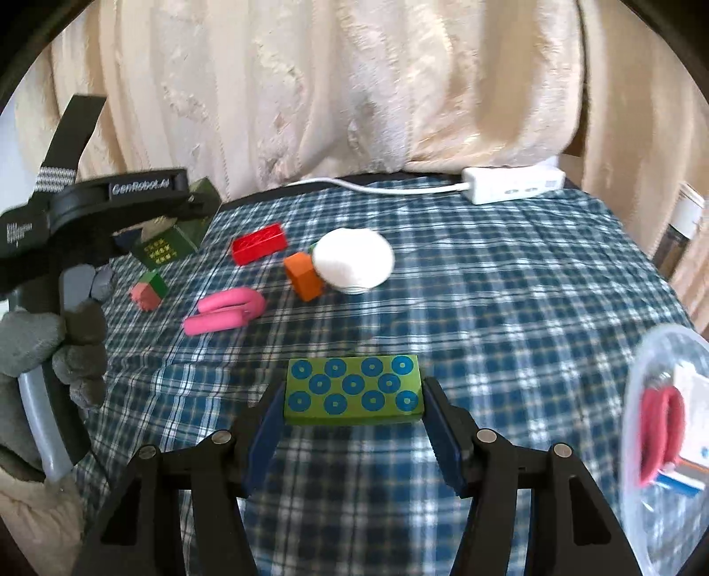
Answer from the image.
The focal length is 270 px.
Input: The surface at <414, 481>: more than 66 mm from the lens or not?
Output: yes
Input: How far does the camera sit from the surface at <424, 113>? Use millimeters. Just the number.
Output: 284
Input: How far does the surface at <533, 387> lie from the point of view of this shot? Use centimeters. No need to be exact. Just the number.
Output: 15
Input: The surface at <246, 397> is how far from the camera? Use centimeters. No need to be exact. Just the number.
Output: 18
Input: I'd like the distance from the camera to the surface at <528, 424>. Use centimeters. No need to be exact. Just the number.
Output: 14
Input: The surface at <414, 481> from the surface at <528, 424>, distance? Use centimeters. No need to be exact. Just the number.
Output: 8
